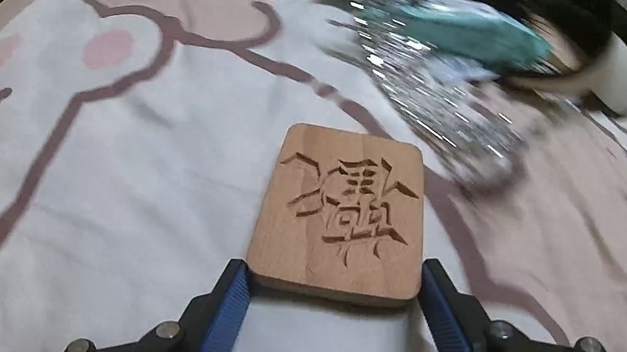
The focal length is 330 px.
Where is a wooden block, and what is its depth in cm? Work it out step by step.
Position in the image: (338, 230)
Edge pixels: (264, 199), (422, 231)
Size in pixels = √((422 - 264)² + (231 - 199)²) = 161 px
Physical size ≈ 6.1 cm
Distance = focal length × physical size / size in pixels = 330 × 6.1 / 161 = 12.5 cm
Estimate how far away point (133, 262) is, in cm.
11.1
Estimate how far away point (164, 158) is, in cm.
14.2
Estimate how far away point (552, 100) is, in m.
0.22
